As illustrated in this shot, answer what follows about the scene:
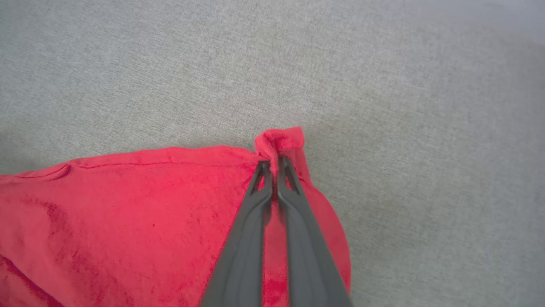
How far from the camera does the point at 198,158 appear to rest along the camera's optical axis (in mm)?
162

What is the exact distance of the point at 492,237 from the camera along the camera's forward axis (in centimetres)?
16.3

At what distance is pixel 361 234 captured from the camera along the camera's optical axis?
0.166m

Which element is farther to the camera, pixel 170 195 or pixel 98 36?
pixel 98 36

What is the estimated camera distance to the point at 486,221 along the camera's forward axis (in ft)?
0.540

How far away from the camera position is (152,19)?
198 mm

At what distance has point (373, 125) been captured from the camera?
17.6 centimetres

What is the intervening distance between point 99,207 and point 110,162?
37 millimetres

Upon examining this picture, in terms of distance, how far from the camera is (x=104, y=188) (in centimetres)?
16.7

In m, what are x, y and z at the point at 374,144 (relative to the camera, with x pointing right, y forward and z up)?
(0.086, 0.174, 0.006)

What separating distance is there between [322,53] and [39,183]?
272 millimetres

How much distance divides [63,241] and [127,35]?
0.191 metres

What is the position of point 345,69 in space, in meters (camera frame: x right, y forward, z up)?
(0.066, 0.184, 0.073)

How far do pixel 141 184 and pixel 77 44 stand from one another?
161 millimetres

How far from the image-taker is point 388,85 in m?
0.181

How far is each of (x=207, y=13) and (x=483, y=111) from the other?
268 mm

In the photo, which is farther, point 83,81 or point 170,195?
point 83,81

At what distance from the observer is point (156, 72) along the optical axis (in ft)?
0.618

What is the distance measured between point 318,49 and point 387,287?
0.684 ft

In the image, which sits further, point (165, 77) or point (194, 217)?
point (165, 77)

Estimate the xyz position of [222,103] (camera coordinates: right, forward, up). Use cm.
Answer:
(-4.3, 18.2, 4.2)
